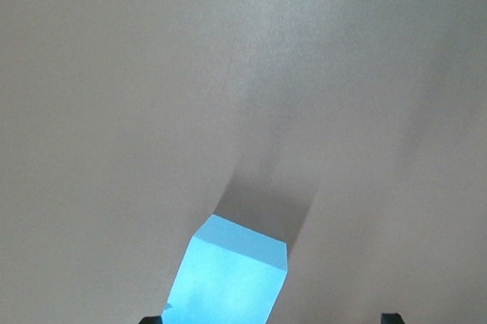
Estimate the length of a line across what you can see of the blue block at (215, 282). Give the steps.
Actual size: about 5.9 cm
Edge pixels: (180, 268), (273, 305)
Size in pixels = sqrt((273 - 180)^2 + (305 - 268)^2) = 100 px
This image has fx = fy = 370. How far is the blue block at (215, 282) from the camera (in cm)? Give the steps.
Distance = focal length * actual size / size in pixels = 370 * 5.9 / 100 = 21.8 cm
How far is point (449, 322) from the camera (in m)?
0.286
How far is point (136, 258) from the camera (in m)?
0.270
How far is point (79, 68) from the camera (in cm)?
25.0
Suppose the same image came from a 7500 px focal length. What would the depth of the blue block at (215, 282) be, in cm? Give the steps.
Distance = focal length * actual size / size in pixels = 7500 * 5.9 / 100 = 442.5 cm
